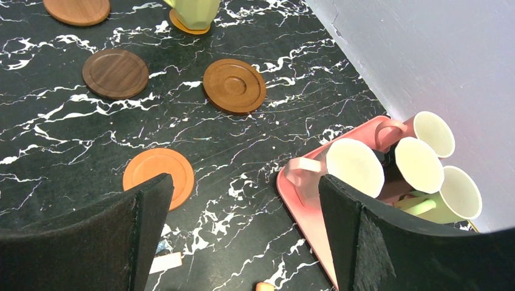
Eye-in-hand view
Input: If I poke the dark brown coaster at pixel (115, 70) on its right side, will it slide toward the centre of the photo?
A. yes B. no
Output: B. no
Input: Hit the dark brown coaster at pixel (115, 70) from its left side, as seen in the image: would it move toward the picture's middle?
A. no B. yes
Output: B. yes
